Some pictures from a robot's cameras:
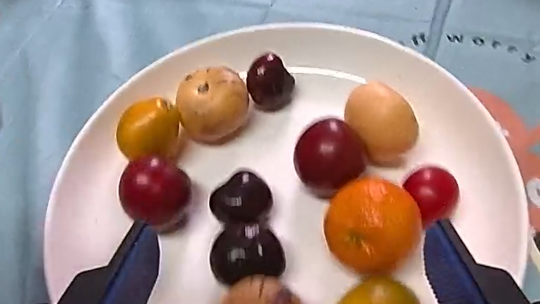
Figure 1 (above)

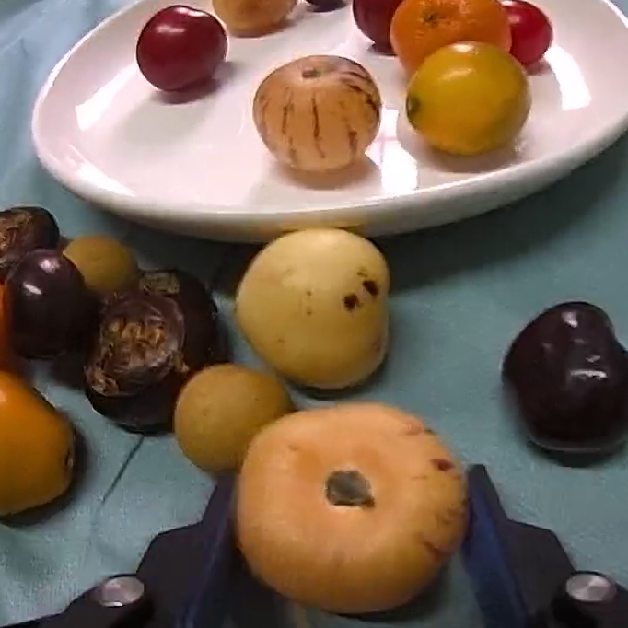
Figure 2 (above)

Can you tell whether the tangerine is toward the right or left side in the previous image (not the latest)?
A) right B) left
A)
